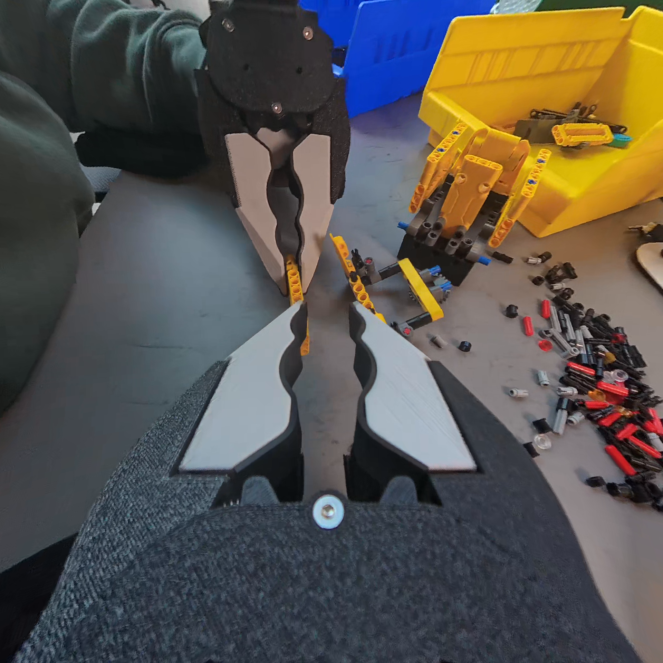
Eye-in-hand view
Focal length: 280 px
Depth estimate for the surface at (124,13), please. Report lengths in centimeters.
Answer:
21.8 centimeters
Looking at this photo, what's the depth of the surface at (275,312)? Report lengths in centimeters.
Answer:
20.6 centimeters
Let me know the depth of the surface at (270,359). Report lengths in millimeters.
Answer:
94 millimeters
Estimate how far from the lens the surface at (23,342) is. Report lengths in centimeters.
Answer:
16.3 centimeters
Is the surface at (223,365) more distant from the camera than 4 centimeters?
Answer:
Yes
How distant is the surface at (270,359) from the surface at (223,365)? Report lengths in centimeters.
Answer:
1.5 centimeters
